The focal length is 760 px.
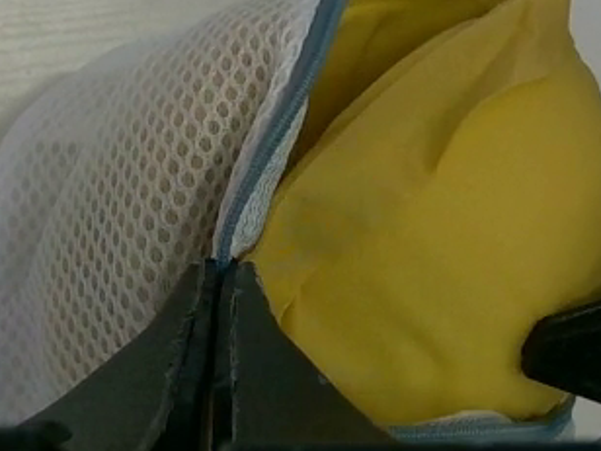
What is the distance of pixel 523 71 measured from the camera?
0.171 meters

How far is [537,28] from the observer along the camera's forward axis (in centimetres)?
17.4

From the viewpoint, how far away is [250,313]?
0.117 meters

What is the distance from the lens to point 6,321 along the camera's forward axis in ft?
0.610

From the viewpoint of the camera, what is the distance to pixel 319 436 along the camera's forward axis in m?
0.076

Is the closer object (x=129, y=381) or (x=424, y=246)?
(x=129, y=381)

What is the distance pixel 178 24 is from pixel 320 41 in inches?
4.27

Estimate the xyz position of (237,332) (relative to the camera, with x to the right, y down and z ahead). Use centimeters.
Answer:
(-0.9, 1.5, 10.7)

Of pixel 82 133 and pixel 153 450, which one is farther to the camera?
pixel 82 133

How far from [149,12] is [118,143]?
0.306ft

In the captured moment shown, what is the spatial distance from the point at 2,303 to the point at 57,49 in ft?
0.262

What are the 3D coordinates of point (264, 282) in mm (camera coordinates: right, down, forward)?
(-7, 11, 152)

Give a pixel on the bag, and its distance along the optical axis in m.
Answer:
(108, 204), 0.162 m

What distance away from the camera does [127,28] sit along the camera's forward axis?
0.238 m

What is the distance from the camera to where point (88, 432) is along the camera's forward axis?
0.245ft

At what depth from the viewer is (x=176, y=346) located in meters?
0.102

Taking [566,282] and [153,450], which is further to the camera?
[566,282]

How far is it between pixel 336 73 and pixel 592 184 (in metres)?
0.065
